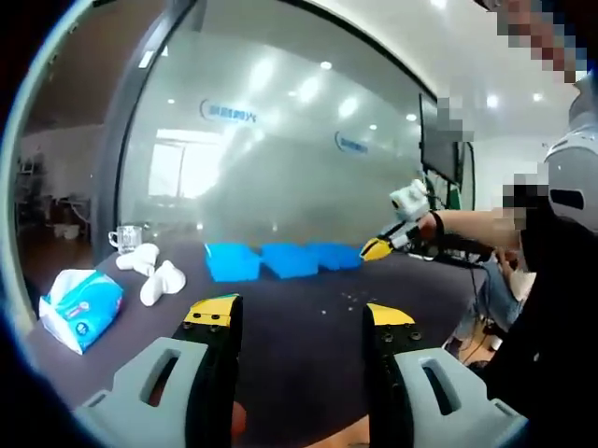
[request] Would you say the spot at pixel (325, 68) is behind the blue bins at pixel (286, 259), depth-wise, from the camera's view? Reply YES or NO.
[reply] YES
[request] Ranking the spot at pixel (406, 100) and the spot at pixel (190, 93) by distance from the camera, which comes out farther?
[reply] the spot at pixel (406, 100)
[request] What's farther from the viewpoint: the spot at pixel (373, 99) or the spot at pixel (230, 318)?
[reply] the spot at pixel (373, 99)
